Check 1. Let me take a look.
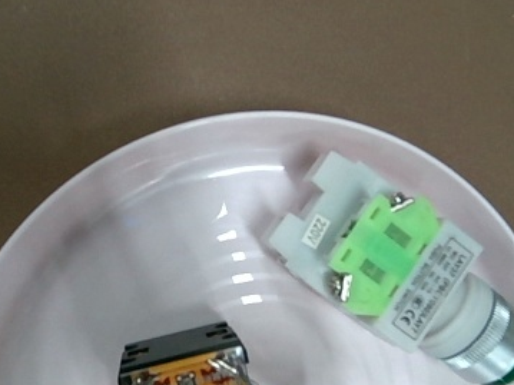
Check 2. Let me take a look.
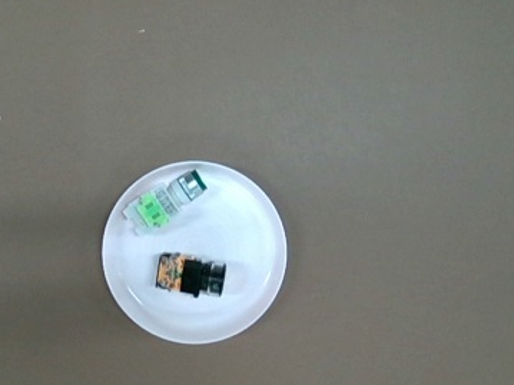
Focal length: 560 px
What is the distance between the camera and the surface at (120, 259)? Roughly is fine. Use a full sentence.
The surface at (120, 259) appears at a camera distance of 55 cm.
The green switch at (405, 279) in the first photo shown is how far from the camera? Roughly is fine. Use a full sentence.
The green switch at (405, 279) in the first photo shown sits 15 cm from the camera.
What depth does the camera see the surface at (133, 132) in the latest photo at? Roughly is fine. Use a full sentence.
The camera is separated from the surface at (133, 132) in the latest photo by 56 cm.
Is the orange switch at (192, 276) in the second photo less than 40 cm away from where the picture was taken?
No.
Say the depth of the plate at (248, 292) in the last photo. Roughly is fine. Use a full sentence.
The range from the camera to the plate at (248, 292) in the last photo is 57 cm.
